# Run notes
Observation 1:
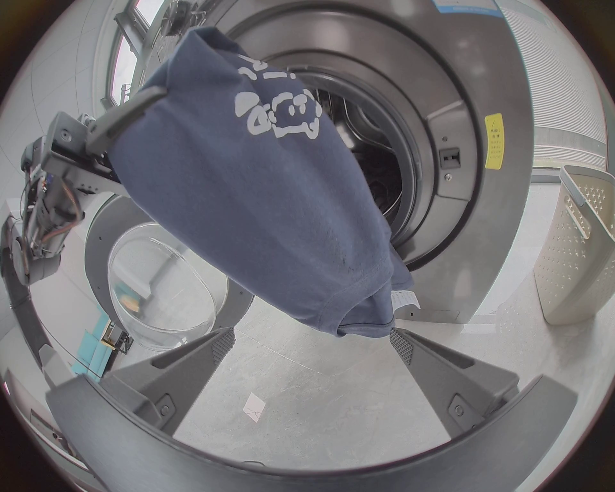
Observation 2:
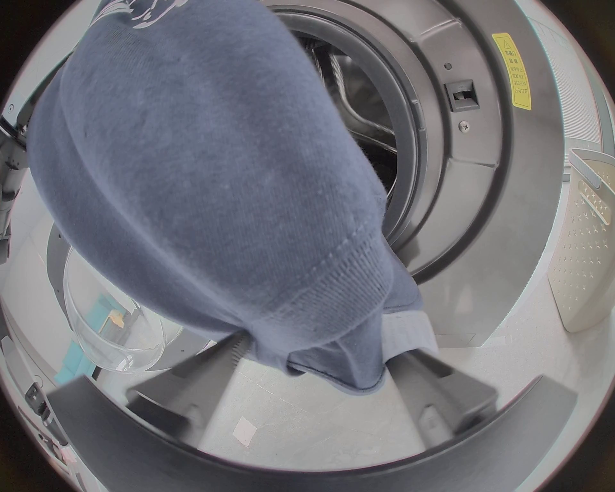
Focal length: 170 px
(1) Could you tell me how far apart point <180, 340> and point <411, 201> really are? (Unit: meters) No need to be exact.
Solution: 0.46 meters.
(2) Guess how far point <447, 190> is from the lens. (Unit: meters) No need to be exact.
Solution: 0.11 meters.
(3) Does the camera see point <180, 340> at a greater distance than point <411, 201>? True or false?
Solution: True.
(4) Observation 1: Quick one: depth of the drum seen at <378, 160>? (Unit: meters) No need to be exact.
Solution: 0.39 meters.
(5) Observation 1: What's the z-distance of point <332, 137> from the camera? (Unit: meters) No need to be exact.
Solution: 0.09 meters.
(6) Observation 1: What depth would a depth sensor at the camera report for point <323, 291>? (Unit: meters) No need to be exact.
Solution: 0.14 meters.
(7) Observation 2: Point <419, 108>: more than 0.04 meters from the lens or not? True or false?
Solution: True.
